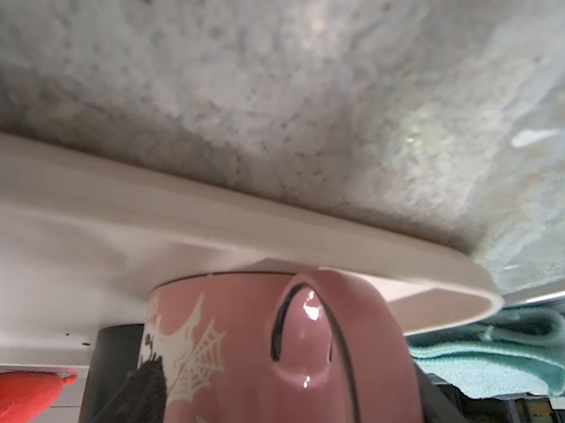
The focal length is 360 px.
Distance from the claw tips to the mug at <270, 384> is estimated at 4 millimetres.
